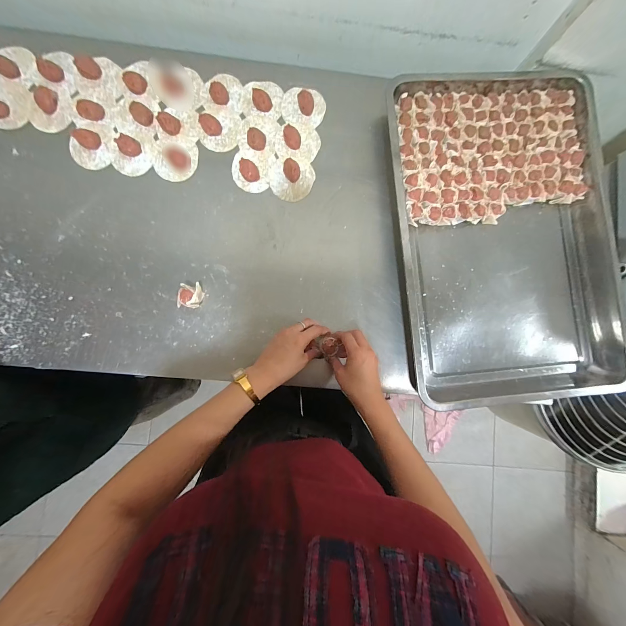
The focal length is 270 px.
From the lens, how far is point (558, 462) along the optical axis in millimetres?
1258

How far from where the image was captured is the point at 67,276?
476 mm

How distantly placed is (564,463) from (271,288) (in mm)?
1607

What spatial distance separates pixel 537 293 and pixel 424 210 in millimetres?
275

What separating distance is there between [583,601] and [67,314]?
6.671 ft

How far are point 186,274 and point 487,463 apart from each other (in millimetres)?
1507

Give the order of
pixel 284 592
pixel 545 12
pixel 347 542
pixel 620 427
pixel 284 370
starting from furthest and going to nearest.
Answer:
1. pixel 620 427
2. pixel 545 12
3. pixel 284 370
4. pixel 347 542
5. pixel 284 592

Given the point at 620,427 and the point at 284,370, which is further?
the point at 620,427

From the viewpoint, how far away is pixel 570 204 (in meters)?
0.527

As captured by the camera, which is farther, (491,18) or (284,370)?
(491,18)

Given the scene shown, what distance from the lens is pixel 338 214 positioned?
0.513 meters

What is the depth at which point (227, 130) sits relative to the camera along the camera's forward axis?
1.664 feet

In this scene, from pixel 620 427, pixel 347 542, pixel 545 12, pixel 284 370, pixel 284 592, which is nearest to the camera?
pixel 284 592

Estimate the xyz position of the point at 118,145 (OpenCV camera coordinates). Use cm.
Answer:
(-34.1, -29.3, 48.1)

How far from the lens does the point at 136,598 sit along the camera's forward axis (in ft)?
0.453

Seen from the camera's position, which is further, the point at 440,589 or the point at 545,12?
the point at 545,12

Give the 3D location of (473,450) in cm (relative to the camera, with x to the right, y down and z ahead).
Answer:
(74.4, 63.7, 127.4)

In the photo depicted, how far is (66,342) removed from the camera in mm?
471

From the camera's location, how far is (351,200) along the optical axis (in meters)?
0.514

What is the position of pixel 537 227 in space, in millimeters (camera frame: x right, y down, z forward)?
(434, -165, 532)

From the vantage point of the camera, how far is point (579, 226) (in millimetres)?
525

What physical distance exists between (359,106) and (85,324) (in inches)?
25.41

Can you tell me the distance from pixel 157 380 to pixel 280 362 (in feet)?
2.126
